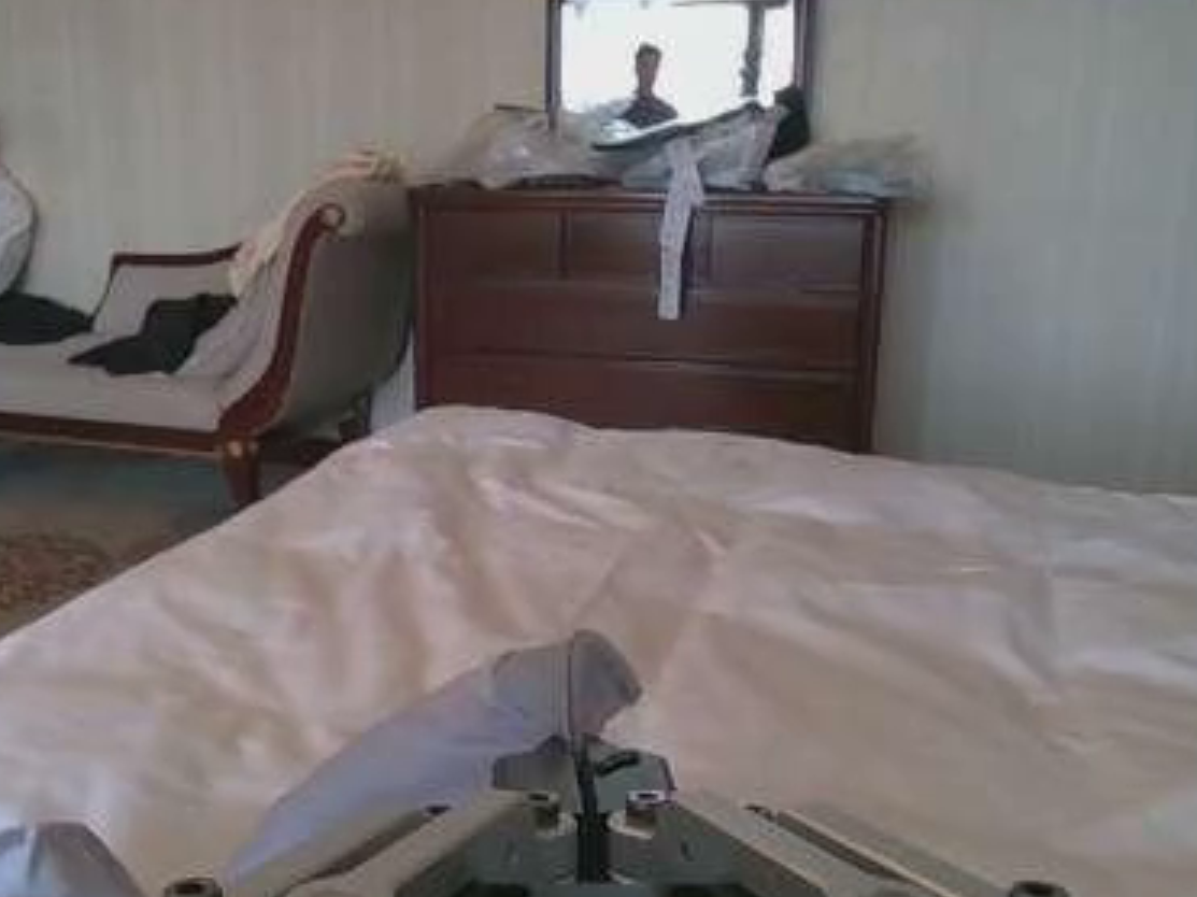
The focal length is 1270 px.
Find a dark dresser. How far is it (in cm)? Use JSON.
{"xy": [533, 279], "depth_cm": 316.2}
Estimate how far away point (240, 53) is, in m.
3.81
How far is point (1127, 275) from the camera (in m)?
3.19
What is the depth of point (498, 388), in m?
3.26
